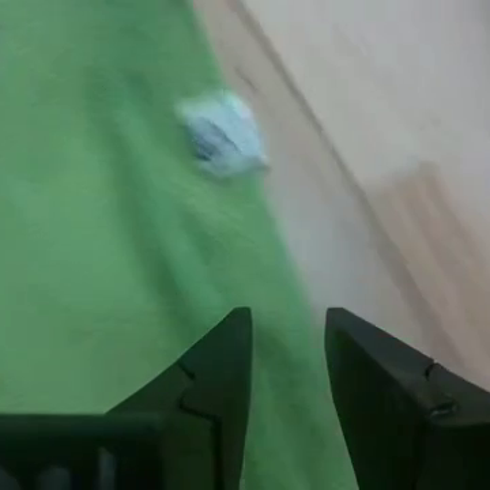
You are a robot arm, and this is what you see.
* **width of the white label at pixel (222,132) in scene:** 0.02 meters
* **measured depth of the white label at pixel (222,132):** 0.13 meters
